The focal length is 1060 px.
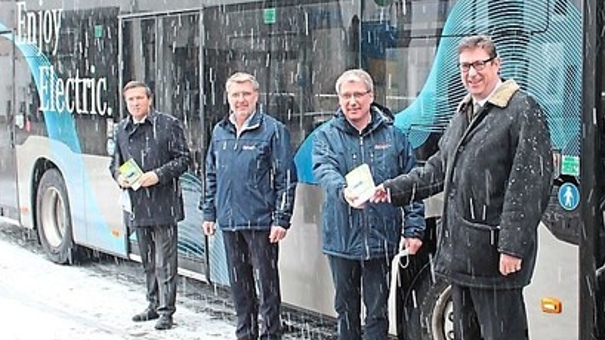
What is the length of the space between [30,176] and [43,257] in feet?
2.90

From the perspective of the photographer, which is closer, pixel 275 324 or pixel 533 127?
pixel 533 127

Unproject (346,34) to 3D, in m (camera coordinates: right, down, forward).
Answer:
(0.27, -0.83, 6.52)

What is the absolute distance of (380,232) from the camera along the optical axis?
595cm

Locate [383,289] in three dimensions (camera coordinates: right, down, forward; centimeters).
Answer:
(47, 68, 607)

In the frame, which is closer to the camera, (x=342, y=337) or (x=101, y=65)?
(x=342, y=337)

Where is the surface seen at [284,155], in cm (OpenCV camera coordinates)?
(-11, -9, 682)

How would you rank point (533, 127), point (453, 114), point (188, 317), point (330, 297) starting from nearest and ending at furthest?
point (533, 127) < point (453, 114) < point (330, 297) < point (188, 317)

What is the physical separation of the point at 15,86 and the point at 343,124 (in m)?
6.44

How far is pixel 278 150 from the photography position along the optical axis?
269 inches

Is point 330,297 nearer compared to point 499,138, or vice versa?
point 499,138

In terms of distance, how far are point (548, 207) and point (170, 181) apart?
11.4 feet

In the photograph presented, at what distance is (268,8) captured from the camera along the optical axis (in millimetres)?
7227

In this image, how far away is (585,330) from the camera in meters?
5.09

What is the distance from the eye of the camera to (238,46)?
301 inches

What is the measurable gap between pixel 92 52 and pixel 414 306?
480 centimetres

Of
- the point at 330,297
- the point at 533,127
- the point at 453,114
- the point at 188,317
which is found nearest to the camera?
the point at 533,127

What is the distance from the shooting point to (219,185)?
6.99 meters

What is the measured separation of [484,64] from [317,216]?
7.53 ft

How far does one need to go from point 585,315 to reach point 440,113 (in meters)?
1.45

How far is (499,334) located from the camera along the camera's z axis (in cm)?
504

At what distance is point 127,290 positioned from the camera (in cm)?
980

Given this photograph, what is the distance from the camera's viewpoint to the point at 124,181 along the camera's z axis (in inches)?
311
